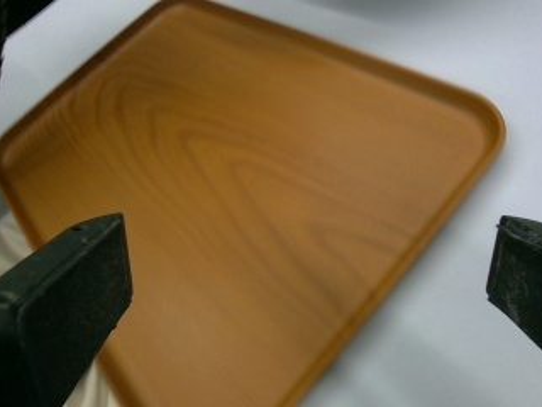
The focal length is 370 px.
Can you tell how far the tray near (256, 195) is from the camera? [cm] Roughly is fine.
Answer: about 24 cm
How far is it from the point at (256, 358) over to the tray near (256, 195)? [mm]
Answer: about 100 mm
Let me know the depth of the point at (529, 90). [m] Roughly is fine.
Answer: about 0.22 m
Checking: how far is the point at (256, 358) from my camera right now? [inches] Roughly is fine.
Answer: about 8 in
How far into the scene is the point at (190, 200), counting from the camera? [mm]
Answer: about 260 mm
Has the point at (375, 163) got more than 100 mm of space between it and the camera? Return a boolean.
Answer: true
